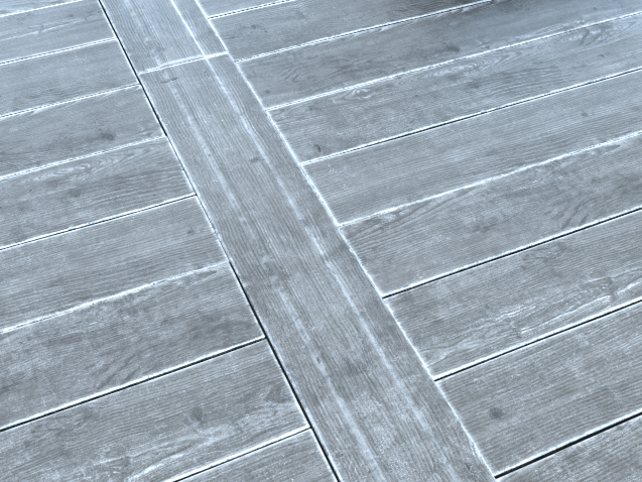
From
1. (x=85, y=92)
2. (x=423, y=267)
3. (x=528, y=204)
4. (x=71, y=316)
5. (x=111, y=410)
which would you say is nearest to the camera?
(x=111, y=410)

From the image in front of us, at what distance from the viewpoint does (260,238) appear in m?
1.56

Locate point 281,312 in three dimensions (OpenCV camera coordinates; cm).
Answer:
(-6, 12, 146)

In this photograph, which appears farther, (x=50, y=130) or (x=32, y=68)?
(x=32, y=68)

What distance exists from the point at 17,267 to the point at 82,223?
14 centimetres

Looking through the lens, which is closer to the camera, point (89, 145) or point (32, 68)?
point (89, 145)

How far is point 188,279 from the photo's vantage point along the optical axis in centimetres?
150

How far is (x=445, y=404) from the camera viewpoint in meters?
1.37

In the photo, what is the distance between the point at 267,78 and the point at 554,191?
63 cm

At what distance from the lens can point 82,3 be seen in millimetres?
2005

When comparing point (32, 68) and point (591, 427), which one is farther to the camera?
point (32, 68)

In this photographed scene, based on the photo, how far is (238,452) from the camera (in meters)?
1.30

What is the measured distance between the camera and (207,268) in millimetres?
1517

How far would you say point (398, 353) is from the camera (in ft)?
4.67

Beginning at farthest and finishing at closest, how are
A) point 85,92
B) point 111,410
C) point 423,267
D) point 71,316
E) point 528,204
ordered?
1. point 85,92
2. point 528,204
3. point 423,267
4. point 71,316
5. point 111,410

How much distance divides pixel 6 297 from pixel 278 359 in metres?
0.46

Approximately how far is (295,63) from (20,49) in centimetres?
59

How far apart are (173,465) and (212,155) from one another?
0.63 metres

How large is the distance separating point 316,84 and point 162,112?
1.09ft

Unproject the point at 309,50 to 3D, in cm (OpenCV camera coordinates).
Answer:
(-2, -42, 193)

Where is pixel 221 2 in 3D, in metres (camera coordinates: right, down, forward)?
(-0.23, -0.56, 2.04)

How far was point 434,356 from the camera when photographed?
56.2 inches

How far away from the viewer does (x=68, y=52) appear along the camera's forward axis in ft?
6.18
